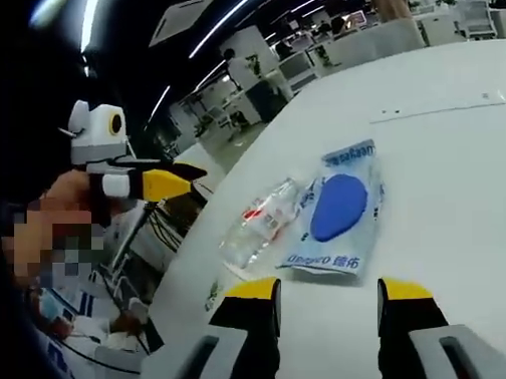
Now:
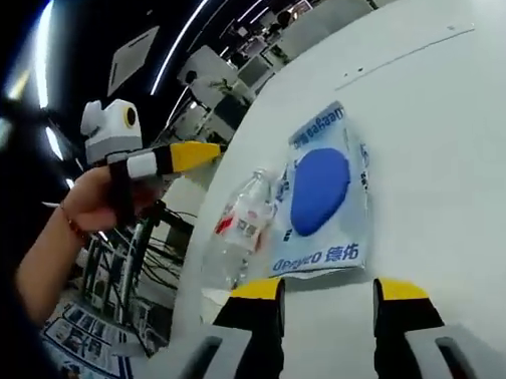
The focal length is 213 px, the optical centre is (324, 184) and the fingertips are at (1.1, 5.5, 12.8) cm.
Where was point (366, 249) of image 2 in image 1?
[364, 264]
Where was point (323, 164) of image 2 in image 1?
[347, 190]
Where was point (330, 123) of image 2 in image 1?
[361, 156]
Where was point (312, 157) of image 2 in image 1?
[339, 180]
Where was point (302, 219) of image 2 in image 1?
[320, 227]
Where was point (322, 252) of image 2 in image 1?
[331, 257]
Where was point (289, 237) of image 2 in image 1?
[306, 238]
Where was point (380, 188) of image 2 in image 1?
[386, 222]
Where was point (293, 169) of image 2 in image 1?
[320, 185]
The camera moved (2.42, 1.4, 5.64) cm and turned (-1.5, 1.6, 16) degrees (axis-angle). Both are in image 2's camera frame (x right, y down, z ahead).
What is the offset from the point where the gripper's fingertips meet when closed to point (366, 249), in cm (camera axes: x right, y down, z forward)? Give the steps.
Same point in image 1: (364, 264)
Lens distortion: too large to triangulate
Depth ≈ 15.4 cm
Right of the camera ≈ 3.2 cm
Down from the camera ≈ 4.9 cm
Offset = (right, down, depth) - fingertips = (3.2, 4.9, 15.4) - (1.1, 5.5, 12.8) = (2.1, -0.6, 2.6) cm
Is that point where the fingertips would close? no
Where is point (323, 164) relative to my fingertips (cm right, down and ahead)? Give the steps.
Same point in image 1: (347, 190)
Lens distortion: small
With the camera's turn undone = (347, 190) rotated by (1.5, -1.6, -16) degrees = (341, 179)
Parallax in x = 341 - 323 = 18 px
Pixels from centre = 341 - 324 = 17 px
Depth = (focal length · move right - pixels from centre · move ahead) / parallax = (213 · 2.42 - 17 · 5.64) / 18 = (515.46 - 95.88) / 18 = 419.58 / 18 = 23.3 cm
Right of the camera = (x - centre x) · depth / focal length = (323 - 324) · 23.3 / 213 = -0.1 cm
Down from the camera = (y - centre y) · depth / focal length = (164 - 184) · 23.3 / 213 = -2.2 cm
Offset = (right, down, depth) - fingertips = (-0.1, -2.2, 23.3) - (1.1, 5.5, 12.8) = (-1.2, -7.7, 10.5) cm
Is that point where the fingertips would close? no
